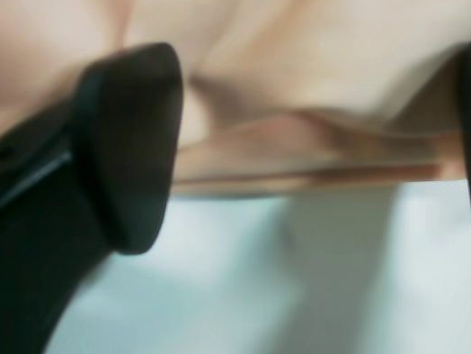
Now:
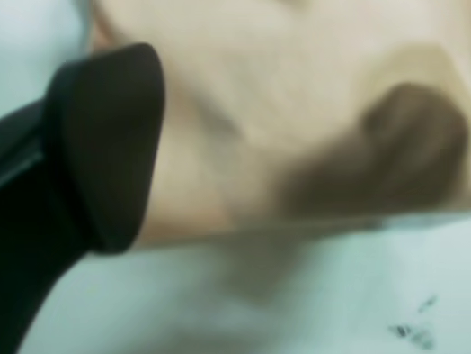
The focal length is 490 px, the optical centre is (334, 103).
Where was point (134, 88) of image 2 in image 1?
on the gripper
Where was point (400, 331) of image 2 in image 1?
out of view
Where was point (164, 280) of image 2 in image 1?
out of view
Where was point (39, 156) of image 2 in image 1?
on the gripper
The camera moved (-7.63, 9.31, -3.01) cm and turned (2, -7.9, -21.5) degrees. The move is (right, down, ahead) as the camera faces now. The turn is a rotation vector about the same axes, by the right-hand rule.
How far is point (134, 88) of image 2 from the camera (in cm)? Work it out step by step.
Match in image 1: it moves with the camera, so can't triangulate
Depth by eye ~ 9.3 cm
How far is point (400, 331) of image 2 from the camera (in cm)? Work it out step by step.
Match in image 1: out of view, so can't triangulate
Depth by eye ~ 15.4 cm
